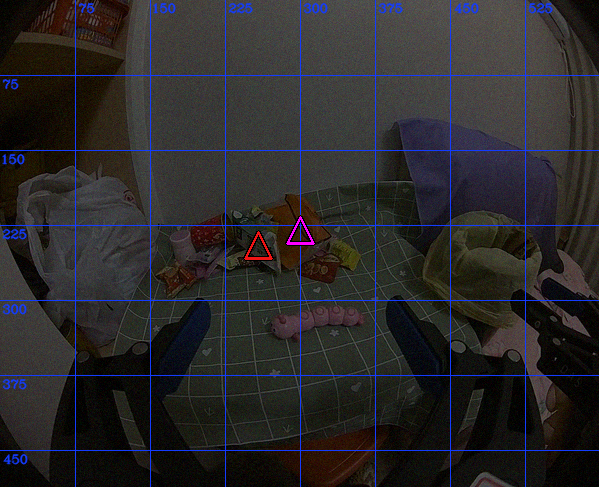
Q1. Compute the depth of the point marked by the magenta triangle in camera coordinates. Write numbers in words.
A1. forty-three centimetres

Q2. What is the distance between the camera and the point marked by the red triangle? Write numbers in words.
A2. forty-two centimetres

